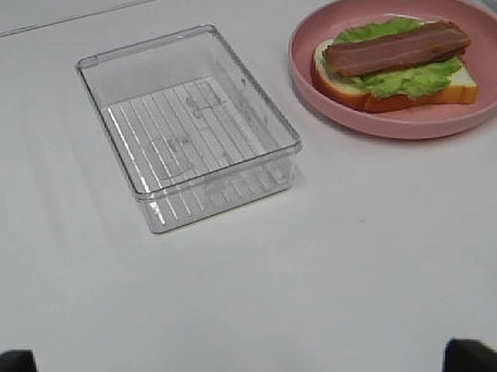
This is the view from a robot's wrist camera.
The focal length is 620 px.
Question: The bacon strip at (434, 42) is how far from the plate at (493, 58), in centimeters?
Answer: Around 6.3cm

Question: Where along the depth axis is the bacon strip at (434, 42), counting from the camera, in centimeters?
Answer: Around 56.6cm

